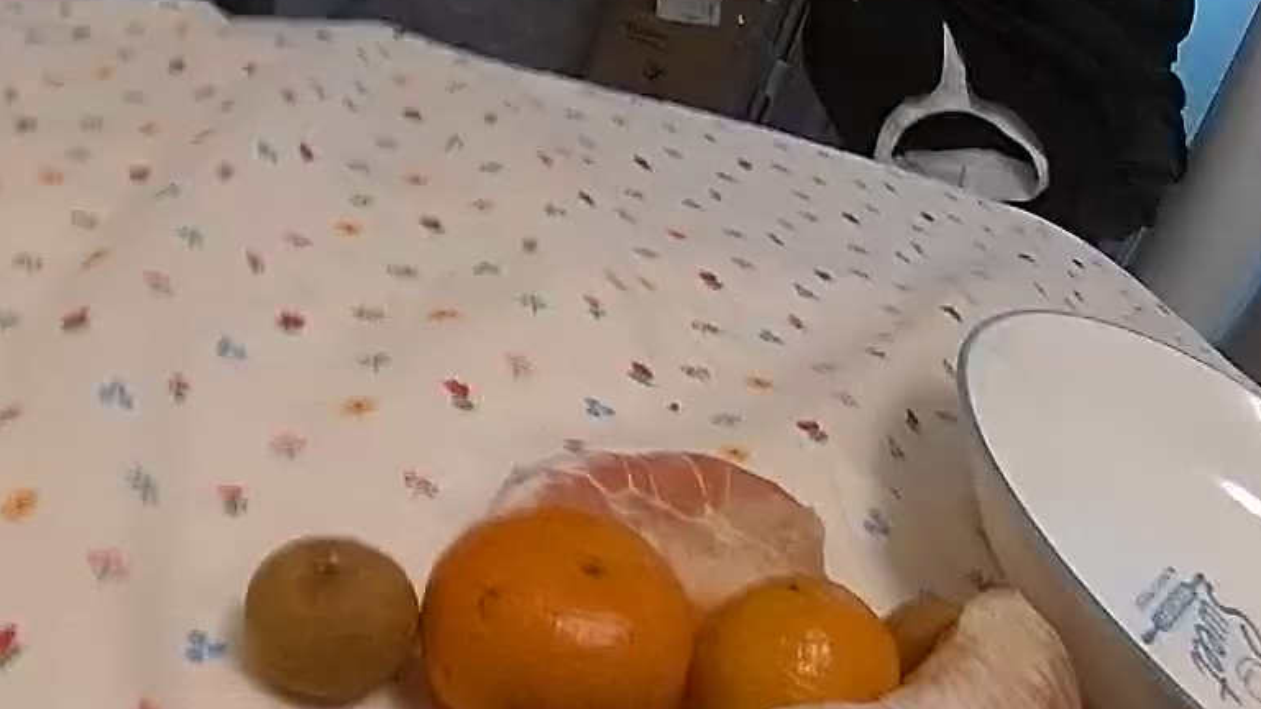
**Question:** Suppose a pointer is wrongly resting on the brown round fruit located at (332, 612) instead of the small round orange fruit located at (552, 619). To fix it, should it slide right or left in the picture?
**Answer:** Right.

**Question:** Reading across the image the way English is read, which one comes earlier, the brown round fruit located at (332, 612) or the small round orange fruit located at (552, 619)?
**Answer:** The brown round fruit.

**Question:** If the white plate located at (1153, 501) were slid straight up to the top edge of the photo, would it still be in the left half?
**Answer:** No.

